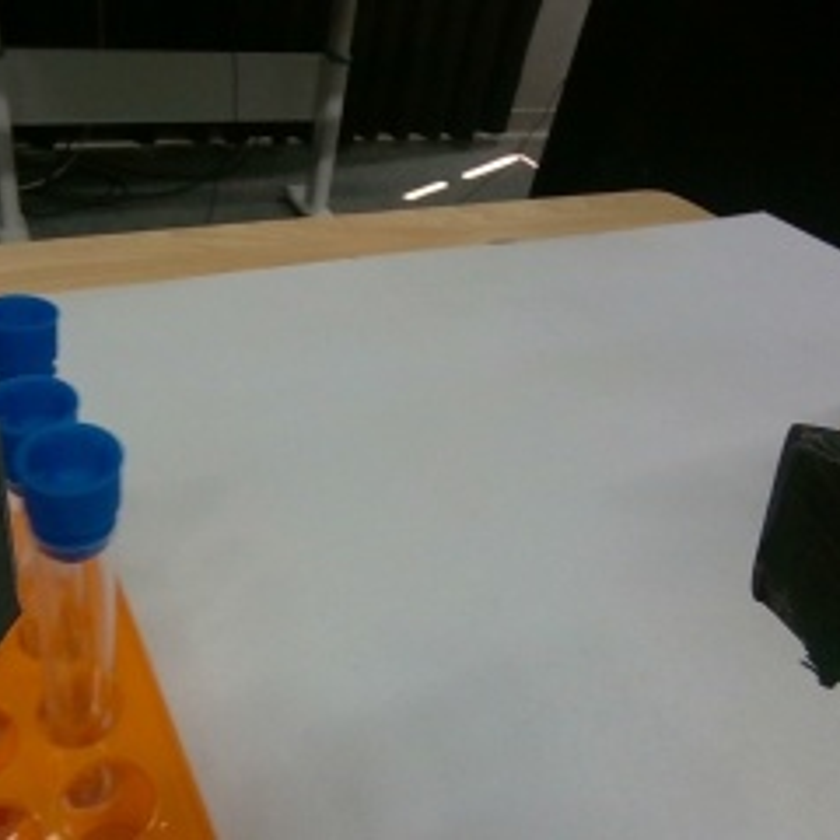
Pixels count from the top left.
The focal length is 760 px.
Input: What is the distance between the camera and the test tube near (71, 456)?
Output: 5 in.
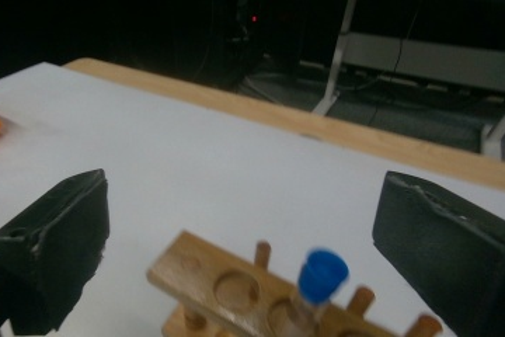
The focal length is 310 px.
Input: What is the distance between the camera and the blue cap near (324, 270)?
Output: 5 in.
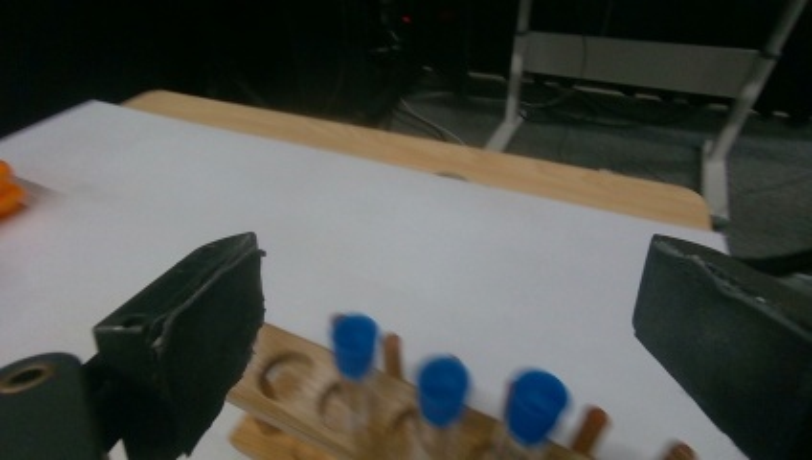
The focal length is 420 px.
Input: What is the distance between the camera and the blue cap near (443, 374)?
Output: 5 in.
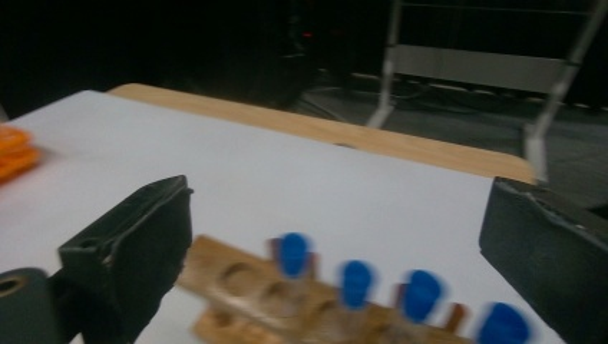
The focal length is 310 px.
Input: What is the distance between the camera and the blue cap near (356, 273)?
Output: 5 in.
